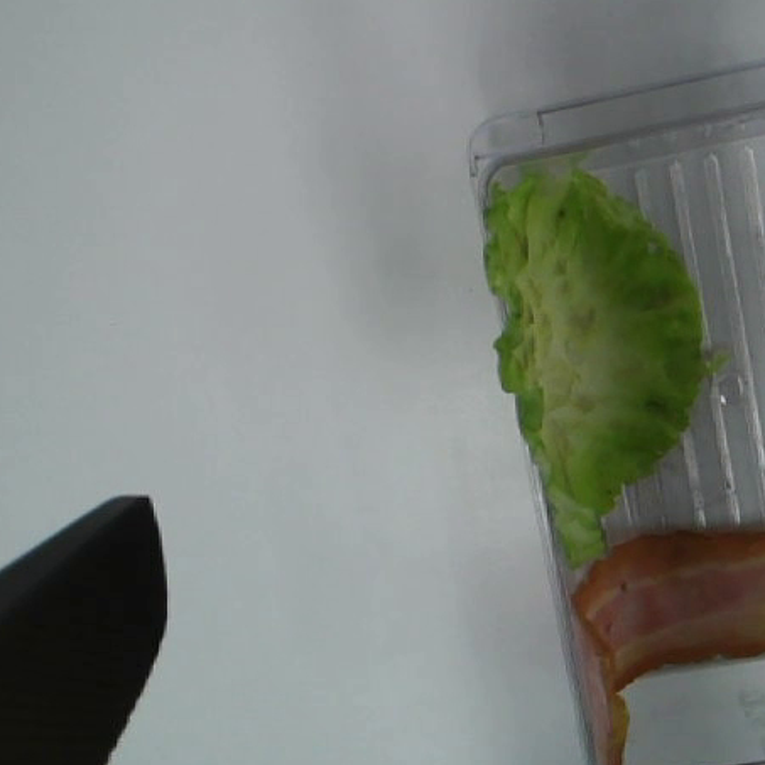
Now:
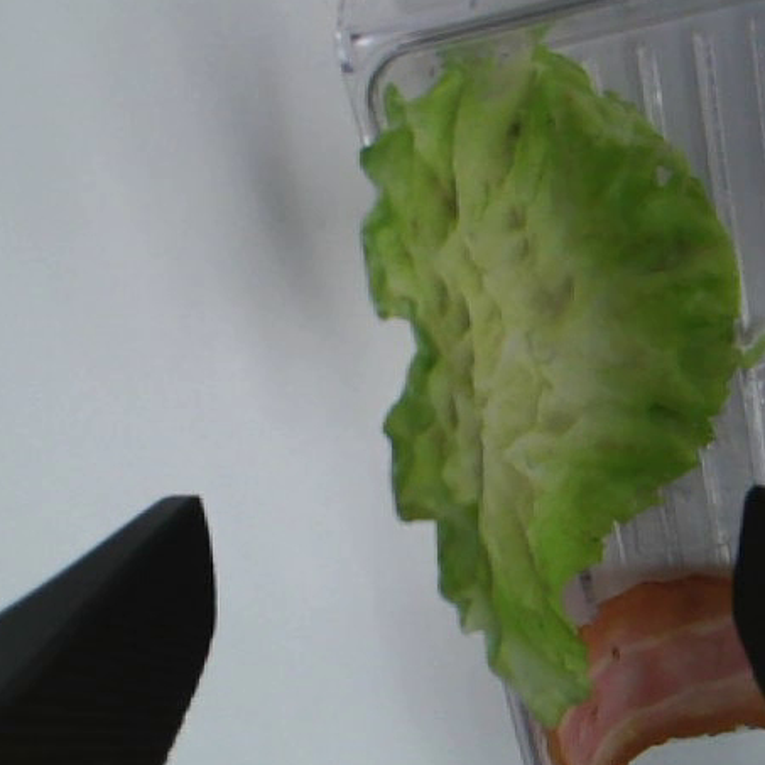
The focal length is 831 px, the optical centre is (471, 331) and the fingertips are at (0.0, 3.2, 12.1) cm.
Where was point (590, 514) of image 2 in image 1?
[605, 476]
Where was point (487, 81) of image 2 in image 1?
[545, 186]
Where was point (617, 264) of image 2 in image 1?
[622, 303]
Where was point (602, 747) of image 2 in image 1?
[617, 655]
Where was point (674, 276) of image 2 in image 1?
[659, 311]
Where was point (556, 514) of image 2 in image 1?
[583, 469]
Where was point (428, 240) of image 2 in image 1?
[513, 266]
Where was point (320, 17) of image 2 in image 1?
[459, 146]
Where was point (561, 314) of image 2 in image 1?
[587, 333]
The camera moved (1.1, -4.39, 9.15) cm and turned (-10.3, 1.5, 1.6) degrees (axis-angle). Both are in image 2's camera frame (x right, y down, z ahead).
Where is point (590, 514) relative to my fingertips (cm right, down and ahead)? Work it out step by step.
Match in image 1: (605, 476)
Lens distortion: small
With the camera's turn undone = (605, 476) rotated by (10.3, -1.5, -1.6) degrees = (583, 322)
Parallax in y = 322 − 514 = -192 px
Pixels from centre = 322 − 331 = -9 px
Depth = (focal length × move down − pixels from centre × move ahead) ÷ parallax = (831 × (-4.39) − (-9) × 9.15) ÷ (-192) = (-3648.09 − (-82.35)) ÷ (-192) = -3565.74 ÷ (-192) = 18.6 cm
Right of the camera = (x − centre x) × depth ÷ focal length = (590 − 471) × 18.6 ÷ 831 = 2.7 cm
Down from the camera = (y − centre y) × depth ÷ focal length = (514 − 331) × 18.6 ÷ 831 = 4.1 cm
Offset = (right, down, depth) − fingertips = (2.7, 4.1, 18.6) − (0.0, 3.2, 12.1) = (2.7, 0.9, 6.5) cm
Between the fingers? no
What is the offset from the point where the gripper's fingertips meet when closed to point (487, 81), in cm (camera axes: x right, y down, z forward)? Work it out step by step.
Match in image 1: (545, 186)
Lens distortion: small
With the camera's turn undone = (545, 186) rotated by (10.3, -1.5, -1.6) degrees = (520, 24)
Parallax in y = 24 − 81 = -57 px
Pixels from centre = 24 − 331 = -307 px
Depth = (focal length × move down − pixels from centre × move ahead) ÷ parallax = (831 × (-4.39) − (-307) × 9.15) ÷ (-57) = (-3648.09 − (-2809.05)) ÷ (-57) = -839.04 ÷ (-57) = 14.7 cm
Right of the camera = (x − centre x) × depth ÷ focal length = (487 − 471) × 14.7 ÷ 831 = 0.3 cm
Down from the camera = (y − centre y) × depth ÷ focal length = (81 − 331) × 14.7 ÷ 831 = -4.4 cm
Offset = (right, down, depth) − fingertips = (0.3, -4.4, 14.7) − (0.0, 3.2, 12.1) = (0.3, -7.6, 2.6) cm
Between the fingers? no
